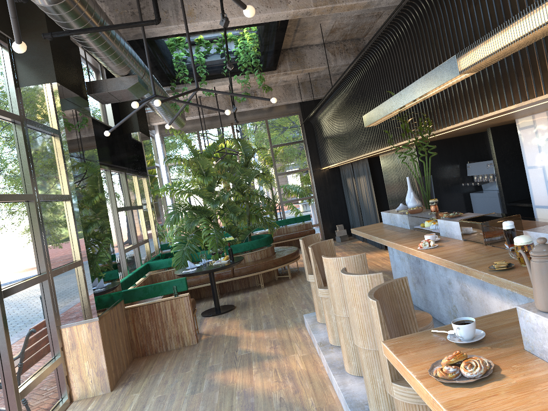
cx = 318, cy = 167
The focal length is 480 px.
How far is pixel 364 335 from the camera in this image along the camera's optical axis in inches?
119

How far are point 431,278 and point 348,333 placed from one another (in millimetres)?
1296

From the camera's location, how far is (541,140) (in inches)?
207

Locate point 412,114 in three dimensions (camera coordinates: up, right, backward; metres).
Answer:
(0.68, 1.18, -6.05)

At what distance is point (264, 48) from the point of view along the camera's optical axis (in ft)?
25.6

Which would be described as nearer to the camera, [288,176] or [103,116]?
[103,116]

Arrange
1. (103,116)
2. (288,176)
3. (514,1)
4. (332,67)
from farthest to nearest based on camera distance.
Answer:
(288,176)
(332,67)
(103,116)
(514,1)

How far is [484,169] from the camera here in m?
6.97

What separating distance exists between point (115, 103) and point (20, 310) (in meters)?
5.15

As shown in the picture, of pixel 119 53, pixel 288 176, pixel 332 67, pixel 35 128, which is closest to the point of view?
pixel 35 128

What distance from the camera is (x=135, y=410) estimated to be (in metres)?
4.34

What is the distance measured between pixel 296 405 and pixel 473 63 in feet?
9.73

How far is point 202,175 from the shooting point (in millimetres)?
9254

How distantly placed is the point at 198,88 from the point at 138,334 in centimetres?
329

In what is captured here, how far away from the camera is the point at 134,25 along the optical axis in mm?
3940

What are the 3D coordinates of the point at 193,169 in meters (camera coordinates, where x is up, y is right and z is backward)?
(-0.05, -2.55, -9.67)

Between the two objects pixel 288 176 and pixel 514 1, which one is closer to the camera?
pixel 514 1

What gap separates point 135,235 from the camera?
876cm

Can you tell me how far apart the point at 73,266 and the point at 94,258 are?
276 mm

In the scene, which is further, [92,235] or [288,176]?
[288,176]

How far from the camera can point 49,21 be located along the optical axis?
511 cm

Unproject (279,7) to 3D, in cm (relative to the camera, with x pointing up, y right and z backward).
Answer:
(207, -52, -614)

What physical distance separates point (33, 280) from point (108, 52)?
2.42m
